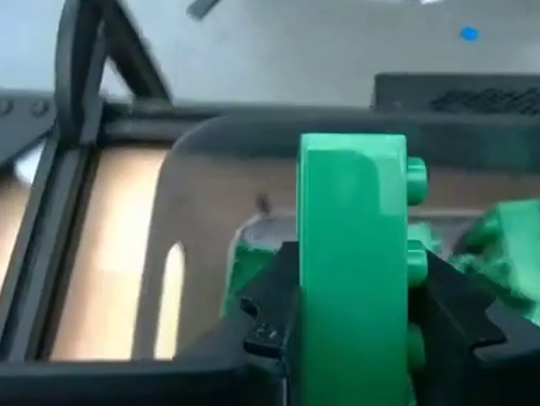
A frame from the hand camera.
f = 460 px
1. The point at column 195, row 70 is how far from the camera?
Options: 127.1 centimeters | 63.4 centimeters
127.1 centimeters
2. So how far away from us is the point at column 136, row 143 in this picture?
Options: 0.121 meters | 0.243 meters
0.243 meters
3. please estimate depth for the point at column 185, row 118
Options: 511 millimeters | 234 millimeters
234 millimeters
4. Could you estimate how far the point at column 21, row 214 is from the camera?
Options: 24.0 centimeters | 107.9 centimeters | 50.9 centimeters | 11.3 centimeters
24.0 centimeters
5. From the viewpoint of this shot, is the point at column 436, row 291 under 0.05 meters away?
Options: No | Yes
No
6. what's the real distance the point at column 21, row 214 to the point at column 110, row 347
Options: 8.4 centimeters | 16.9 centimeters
8.4 centimeters
